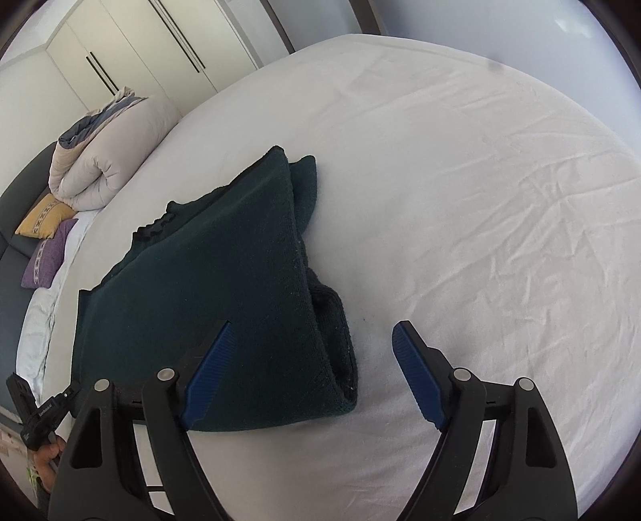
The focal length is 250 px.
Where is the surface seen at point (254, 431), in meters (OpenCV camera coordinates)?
(-0.046, 0.136, 0.159)

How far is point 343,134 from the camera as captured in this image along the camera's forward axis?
13.22 inches

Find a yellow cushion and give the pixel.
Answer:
(42, 220)

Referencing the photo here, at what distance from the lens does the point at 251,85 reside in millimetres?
813

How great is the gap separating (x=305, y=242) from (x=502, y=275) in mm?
185

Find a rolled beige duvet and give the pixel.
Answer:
[107,160]

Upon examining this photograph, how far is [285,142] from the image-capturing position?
0.395 metres

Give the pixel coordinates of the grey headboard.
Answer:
(12, 208)

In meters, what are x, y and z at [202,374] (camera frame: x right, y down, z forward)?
(-0.039, 0.041, 0.076)

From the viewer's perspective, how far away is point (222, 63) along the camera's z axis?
158.3 centimetres

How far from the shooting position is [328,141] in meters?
0.342

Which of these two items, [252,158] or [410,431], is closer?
[410,431]

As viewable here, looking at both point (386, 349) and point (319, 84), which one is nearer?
point (386, 349)

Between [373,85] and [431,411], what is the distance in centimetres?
50.7

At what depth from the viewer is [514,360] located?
11.5 cm

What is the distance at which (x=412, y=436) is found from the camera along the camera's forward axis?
0.393 ft

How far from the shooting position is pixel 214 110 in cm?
83.7

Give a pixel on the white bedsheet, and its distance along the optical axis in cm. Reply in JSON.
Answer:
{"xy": [460, 180], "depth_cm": 20.6}

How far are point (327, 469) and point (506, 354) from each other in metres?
0.146

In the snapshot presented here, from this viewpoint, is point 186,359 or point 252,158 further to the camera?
point 252,158

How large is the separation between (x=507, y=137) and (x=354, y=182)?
0.707 feet

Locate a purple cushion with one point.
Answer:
[44,256]
